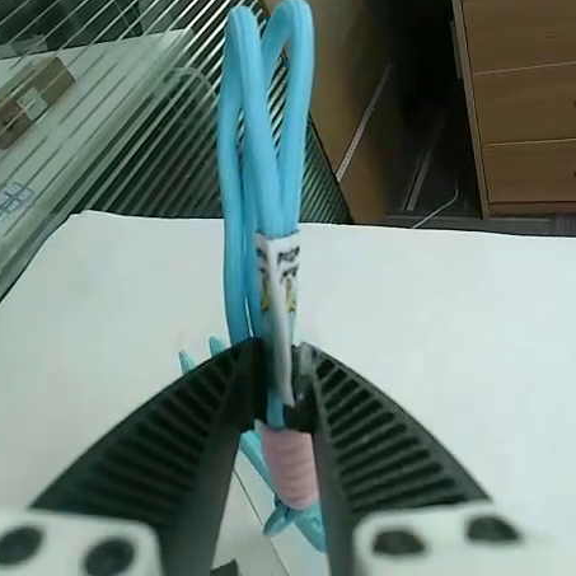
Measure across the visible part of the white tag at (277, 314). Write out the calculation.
Actual size ≈ 3.6 cm
Edges: (277, 238), (277, 389)
Size in the image = 389 − 238 = 151 px
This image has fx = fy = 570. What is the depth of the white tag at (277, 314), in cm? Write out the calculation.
Distance from the camera = focal length × actual size ÷ size in the image = 570 × 3.6 ÷ 151 = 13.6 cm
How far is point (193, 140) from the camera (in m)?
1.08
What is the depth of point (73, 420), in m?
0.55
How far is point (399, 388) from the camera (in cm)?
45.7
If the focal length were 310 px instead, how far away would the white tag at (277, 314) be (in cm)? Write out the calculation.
Distance from the camera = focal length × actual size ÷ size in the image = 310 × 3.6 ÷ 151 = 7.4 cm
